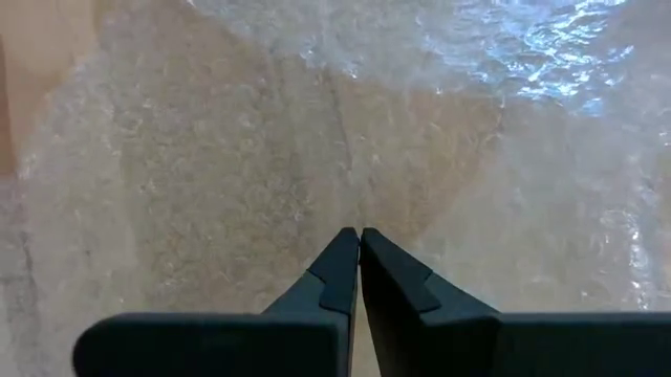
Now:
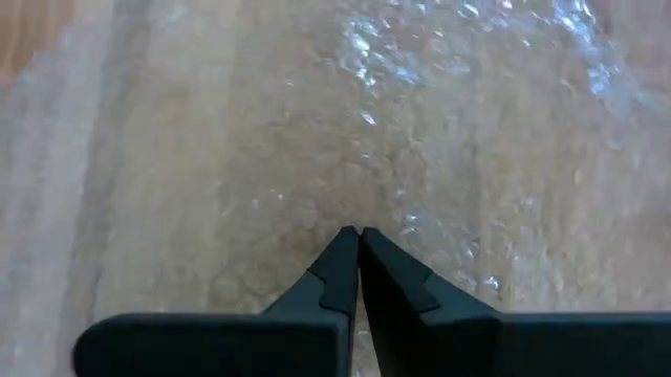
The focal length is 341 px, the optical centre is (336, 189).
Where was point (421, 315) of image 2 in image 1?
on the gripper
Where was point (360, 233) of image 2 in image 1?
on the gripper
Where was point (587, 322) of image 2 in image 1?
on the gripper
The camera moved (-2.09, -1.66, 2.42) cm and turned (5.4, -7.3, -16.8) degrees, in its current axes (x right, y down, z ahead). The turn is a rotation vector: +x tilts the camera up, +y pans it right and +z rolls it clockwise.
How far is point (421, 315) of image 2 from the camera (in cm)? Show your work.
Match in image 1: it moves with the camera, so can't triangulate
Estimated depth ≈ 5.8 cm
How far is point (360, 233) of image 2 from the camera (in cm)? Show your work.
Match in image 1: it moves with the camera, so can't triangulate
Estimated depth ≈ 10.6 cm
